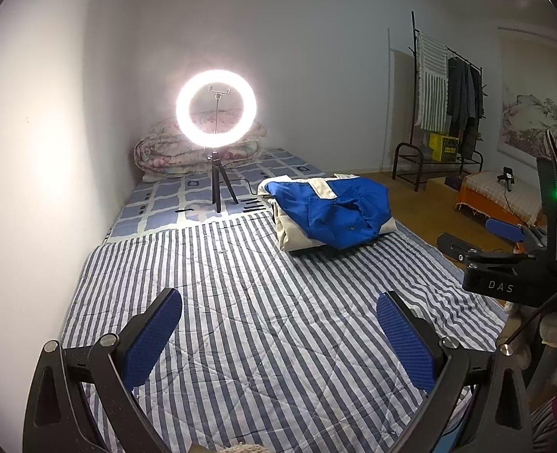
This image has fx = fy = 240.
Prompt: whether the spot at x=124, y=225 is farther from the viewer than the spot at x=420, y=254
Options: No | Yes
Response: Yes

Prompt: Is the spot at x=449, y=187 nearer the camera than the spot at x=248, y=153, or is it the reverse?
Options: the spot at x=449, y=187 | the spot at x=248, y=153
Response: the spot at x=248, y=153

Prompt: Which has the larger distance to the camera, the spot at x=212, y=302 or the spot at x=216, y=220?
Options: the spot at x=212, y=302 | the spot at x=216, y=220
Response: the spot at x=216, y=220

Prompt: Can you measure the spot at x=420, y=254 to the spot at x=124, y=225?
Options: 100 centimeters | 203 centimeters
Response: 100 centimeters

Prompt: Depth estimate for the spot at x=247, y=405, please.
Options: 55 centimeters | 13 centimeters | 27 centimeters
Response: 27 centimeters

